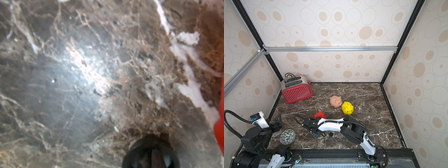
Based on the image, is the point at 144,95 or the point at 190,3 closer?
the point at 190,3

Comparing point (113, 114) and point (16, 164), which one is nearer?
point (113, 114)

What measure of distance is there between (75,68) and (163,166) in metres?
0.068

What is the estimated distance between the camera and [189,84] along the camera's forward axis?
79 millimetres

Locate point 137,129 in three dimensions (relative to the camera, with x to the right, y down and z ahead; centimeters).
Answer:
(1.7, 2.6, 9.5)

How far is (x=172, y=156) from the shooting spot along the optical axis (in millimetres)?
87

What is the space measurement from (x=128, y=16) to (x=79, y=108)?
2.25 inches

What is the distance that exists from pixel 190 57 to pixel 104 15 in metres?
0.051

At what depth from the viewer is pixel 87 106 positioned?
0.097 m

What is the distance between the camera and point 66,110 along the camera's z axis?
0.100m

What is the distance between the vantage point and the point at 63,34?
0.087 m

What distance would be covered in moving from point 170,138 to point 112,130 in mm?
37

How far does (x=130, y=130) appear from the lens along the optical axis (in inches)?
3.77

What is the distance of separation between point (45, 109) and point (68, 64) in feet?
0.098

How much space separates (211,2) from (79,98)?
3.46 inches

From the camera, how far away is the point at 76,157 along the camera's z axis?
0.110 m

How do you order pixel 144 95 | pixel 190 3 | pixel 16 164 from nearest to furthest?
pixel 190 3
pixel 144 95
pixel 16 164

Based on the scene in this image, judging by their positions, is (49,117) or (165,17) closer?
(165,17)

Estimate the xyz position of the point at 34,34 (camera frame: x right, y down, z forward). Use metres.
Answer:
(-0.039, -0.025, 0.090)

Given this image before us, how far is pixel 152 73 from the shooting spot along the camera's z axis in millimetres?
82

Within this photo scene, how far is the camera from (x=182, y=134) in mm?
89

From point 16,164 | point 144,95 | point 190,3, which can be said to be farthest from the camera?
point 16,164

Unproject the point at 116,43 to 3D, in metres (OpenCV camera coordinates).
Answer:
(0.003, -0.021, 0.082)
